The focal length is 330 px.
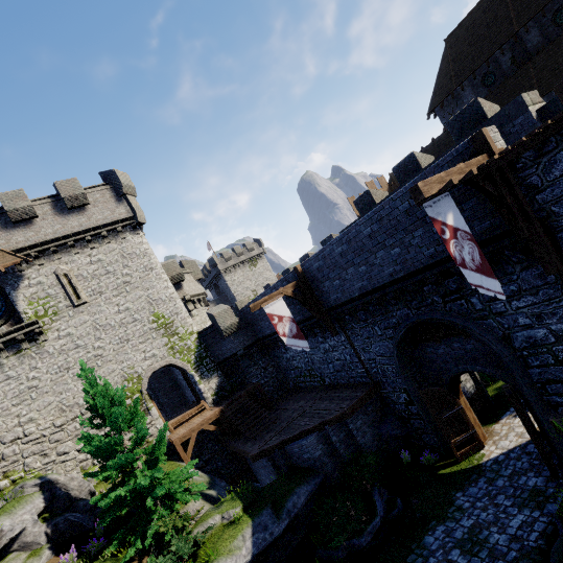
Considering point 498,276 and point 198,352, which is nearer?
point 498,276

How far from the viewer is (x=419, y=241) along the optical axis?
1087 centimetres

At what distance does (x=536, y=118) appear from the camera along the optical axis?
33.6ft

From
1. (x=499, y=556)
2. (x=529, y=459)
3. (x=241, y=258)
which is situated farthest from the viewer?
(x=241, y=258)

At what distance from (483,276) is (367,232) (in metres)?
5.64

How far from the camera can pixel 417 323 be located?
12568mm

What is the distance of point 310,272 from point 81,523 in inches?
581

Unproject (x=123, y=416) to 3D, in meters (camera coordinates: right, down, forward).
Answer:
(-6.38, 5.51, 13.70)

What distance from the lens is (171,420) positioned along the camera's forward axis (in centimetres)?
2283

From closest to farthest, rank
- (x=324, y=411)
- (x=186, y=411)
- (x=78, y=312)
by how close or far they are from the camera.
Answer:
(x=324, y=411)
(x=78, y=312)
(x=186, y=411)

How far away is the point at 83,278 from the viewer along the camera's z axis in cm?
2224

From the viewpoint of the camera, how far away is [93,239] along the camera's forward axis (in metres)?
23.3

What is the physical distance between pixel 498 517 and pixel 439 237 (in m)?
9.26

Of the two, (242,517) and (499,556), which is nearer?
(499,556)

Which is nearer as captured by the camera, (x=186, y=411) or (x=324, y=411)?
(x=324, y=411)

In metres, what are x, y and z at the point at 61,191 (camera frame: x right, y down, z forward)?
(-13.95, -5.65, 22.49)

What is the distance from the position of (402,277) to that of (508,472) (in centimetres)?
839

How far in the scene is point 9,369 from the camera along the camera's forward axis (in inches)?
759

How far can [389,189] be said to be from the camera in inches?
1379

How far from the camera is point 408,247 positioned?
11.3 m

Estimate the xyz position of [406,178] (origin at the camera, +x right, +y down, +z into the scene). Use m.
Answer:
(5.68, -4.62, 15.02)

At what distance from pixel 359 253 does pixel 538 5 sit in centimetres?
2996

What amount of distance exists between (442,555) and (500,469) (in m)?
4.42
